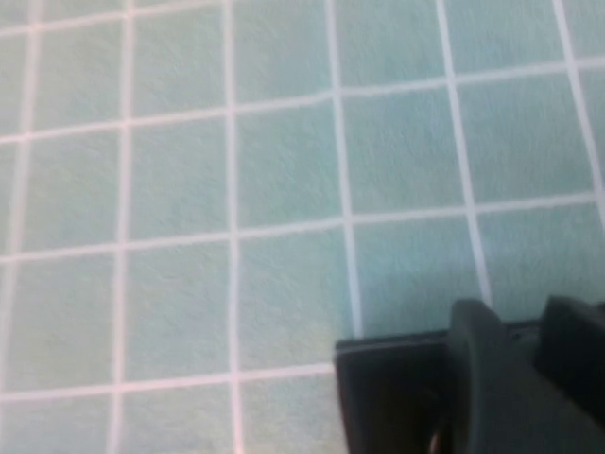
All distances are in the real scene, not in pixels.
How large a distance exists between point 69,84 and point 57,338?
105 mm

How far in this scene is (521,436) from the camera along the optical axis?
0.231ft

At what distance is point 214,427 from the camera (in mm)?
189

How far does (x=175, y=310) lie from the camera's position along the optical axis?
7.97 inches

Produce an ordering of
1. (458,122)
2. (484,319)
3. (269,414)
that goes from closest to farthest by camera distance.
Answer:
(484,319)
(269,414)
(458,122)

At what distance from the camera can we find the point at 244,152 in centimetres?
22.5

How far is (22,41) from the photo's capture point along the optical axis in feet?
0.814

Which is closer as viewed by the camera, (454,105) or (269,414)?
(269,414)

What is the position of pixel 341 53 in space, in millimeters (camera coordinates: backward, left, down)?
(-236, -17, -76)

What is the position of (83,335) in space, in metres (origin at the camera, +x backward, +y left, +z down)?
(-0.203, 0.076, 0.034)

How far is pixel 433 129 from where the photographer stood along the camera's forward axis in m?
0.219

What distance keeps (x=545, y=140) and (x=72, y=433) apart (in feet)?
0.639

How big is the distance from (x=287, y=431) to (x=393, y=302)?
0.056 meters

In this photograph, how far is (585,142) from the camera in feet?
0.687

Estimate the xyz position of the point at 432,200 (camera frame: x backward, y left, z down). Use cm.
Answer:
(-20.9, -4.8, -1.4)

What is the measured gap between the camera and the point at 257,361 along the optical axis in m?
0.196

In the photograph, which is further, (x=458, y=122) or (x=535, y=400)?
(x=458, y=122)

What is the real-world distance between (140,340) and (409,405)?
9.4 cm

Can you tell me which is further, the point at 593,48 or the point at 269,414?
the point at 593,48

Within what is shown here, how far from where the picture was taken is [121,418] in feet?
0.631

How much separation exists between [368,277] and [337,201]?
0.032m

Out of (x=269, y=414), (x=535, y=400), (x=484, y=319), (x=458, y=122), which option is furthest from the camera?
(x=458, y=122)

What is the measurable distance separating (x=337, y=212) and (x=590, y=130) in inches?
3.79
